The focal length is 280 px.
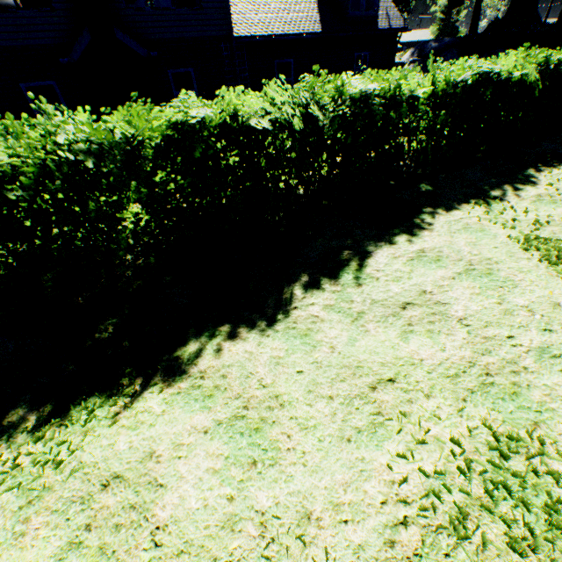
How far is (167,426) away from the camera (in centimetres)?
298

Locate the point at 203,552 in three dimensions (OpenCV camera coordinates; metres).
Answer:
(-0.59, 2.07, 2.14)

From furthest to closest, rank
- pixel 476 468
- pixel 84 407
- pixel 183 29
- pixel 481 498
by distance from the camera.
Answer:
pixel 183 29
pixel 84 407
pixel 476 468
pixel 481 498

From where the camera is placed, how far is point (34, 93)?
32.7ft

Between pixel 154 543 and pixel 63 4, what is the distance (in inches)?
566

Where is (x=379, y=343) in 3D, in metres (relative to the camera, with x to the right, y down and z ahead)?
(1.30, 0.83, 3.71)

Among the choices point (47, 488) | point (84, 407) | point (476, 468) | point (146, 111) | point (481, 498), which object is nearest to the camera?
point (481, 498)

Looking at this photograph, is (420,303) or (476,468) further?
(420,303)

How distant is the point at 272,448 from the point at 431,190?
22.2ft

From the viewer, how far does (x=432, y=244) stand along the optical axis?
16.3 ft

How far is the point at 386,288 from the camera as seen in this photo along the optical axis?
4.36 m

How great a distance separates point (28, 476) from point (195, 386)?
1.72 m

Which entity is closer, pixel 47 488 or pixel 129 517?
pixel 129 517

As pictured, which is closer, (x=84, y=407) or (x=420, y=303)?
(x=84, y=407)

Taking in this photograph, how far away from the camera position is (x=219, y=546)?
217cm

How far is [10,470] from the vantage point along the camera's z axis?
2.84 meters

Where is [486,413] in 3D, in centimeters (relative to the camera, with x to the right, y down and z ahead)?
(212, 136, 289)

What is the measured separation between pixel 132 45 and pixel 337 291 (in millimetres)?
11839

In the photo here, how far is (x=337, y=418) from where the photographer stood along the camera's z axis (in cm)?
299

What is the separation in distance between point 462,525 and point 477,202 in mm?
6176

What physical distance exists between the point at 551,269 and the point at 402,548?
4457 millimetres

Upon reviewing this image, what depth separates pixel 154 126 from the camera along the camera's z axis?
12.8 ft

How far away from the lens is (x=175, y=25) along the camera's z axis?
1078 centimetres
